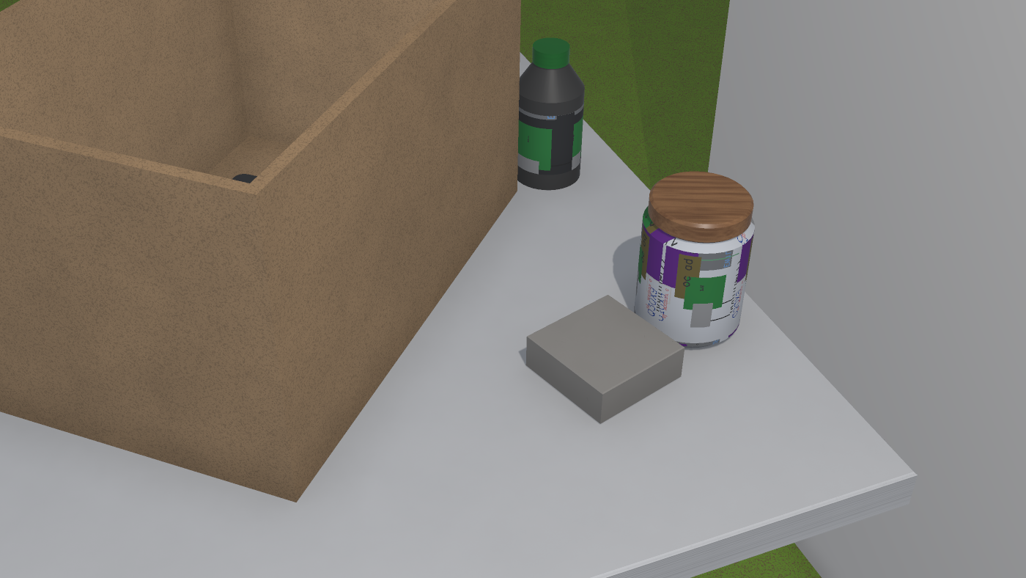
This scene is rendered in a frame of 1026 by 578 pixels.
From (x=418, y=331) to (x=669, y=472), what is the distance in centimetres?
21.5

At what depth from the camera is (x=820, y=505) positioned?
29.44 inches

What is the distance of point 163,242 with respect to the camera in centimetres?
65.4

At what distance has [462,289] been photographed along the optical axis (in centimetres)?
91.6

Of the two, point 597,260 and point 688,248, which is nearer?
point 688,248

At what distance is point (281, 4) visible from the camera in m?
1.00

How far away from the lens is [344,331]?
75.1cm

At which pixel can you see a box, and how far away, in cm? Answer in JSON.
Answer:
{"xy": [604, 358], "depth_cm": 81.2}

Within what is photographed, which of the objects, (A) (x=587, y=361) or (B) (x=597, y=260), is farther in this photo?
(B) (x=597, y=260)

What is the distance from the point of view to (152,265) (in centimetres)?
66.7

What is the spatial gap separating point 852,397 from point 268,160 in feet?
2.26

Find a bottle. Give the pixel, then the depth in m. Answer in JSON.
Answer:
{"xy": [550, 118], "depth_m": 0.988}

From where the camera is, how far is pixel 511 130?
976 mm

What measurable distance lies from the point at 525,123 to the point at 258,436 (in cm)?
39.2

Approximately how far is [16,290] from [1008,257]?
2.633 ft

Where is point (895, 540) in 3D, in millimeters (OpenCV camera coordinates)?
(414, 272, 1325)

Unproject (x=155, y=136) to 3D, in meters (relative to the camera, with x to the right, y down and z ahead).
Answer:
(-0.278, -0.119, 0.954)

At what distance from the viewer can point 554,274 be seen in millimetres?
933

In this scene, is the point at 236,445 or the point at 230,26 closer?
the point at 236,445
